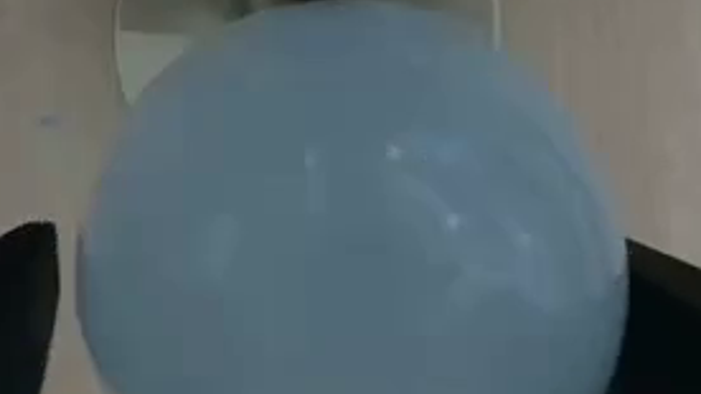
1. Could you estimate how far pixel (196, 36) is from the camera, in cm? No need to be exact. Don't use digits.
Twenty-one centimetres.
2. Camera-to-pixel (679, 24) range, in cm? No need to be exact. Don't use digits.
Twenty-three centimetres.
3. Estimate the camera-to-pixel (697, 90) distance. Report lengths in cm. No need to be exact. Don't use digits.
Twenty-four centimetres.
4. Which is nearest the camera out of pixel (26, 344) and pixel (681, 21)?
Pixel (26, 344).
